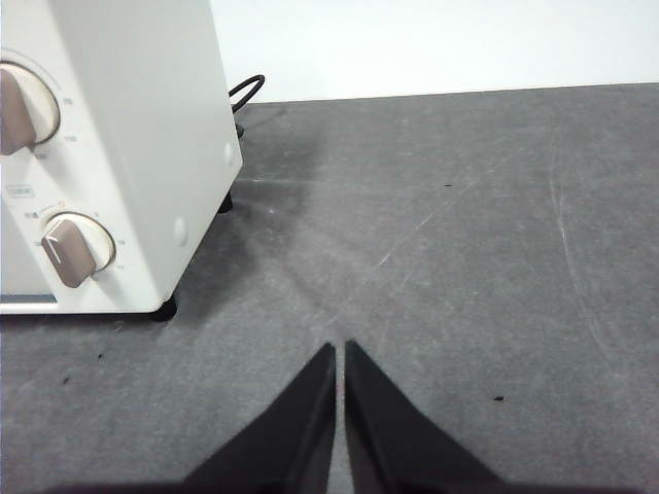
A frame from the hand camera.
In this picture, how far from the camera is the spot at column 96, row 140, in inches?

approx. 8.5 inches

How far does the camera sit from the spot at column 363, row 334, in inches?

approx. 11.3 inches

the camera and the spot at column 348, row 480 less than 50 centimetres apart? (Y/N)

Y

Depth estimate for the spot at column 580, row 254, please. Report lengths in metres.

approx. 0.339 metres

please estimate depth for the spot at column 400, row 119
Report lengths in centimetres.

approx. 59.9 centimetres

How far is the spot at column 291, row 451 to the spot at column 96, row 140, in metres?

approx. 0.195 metres

